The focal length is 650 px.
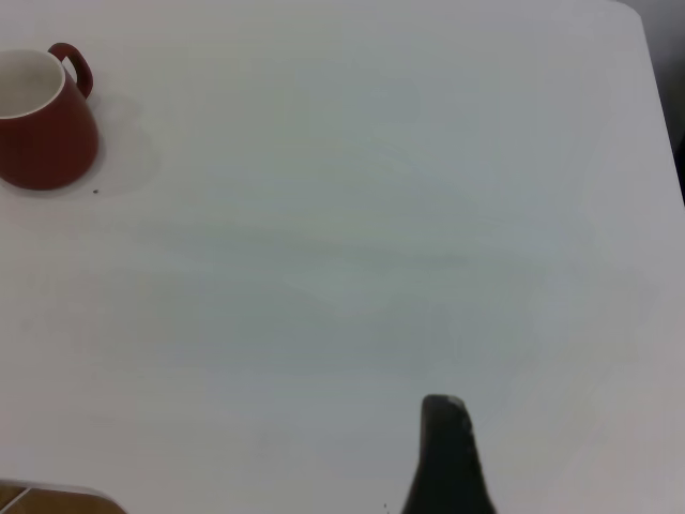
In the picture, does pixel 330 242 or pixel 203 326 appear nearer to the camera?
pixel 203 326

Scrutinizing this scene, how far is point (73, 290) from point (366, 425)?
253mm

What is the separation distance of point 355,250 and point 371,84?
190mm

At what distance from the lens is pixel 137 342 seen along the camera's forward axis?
1.632 ft

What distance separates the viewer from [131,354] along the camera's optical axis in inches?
19.38

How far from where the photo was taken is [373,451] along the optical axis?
46.2 cm

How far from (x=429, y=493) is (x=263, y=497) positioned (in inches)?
14.95

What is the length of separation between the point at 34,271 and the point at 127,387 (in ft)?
0.43

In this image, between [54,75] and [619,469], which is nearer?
[619,469]

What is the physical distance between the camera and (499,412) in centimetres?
47.9

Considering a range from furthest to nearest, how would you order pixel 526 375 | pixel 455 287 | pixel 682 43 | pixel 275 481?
pixel 682 43, pixel 455 287, pixel 526 375, pixel 275 481

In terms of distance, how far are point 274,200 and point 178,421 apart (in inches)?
7.99

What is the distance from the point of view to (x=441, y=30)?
0.68m

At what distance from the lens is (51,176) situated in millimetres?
541

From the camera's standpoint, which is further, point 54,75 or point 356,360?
point 54,75

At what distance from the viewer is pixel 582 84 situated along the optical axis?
64.6cm

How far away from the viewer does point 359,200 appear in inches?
22.40

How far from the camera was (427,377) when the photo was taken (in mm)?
490

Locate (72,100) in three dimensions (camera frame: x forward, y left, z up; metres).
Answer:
(0.509, 0.205, 0.126)

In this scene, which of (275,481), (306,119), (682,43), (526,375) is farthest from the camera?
(682,43)

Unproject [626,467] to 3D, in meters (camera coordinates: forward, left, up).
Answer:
(0.462, -0.204, -0.144)

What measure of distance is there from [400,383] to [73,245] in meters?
0.29

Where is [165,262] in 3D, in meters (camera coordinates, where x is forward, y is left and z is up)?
(0.532, 0.140, 0.000)
